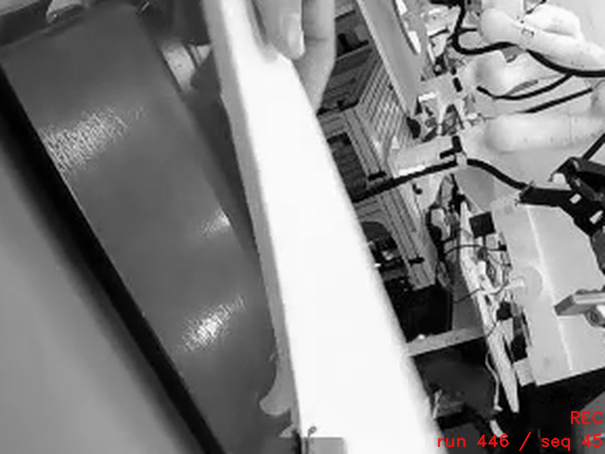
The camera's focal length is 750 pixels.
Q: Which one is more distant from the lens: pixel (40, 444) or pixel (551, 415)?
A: pixel (551, 415)
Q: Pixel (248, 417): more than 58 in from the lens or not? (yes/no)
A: no
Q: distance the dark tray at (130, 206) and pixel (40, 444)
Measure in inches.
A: approx. 8.3 in
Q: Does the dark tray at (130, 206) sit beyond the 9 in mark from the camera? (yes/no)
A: yes
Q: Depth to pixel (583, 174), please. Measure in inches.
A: approx. 22.4 in
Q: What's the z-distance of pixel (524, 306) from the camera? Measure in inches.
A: approx. 94.3 in
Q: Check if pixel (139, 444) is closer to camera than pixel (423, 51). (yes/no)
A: yes
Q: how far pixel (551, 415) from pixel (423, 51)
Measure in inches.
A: approx. 54.8 in
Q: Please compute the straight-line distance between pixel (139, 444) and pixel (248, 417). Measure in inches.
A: approx. 5.9 in
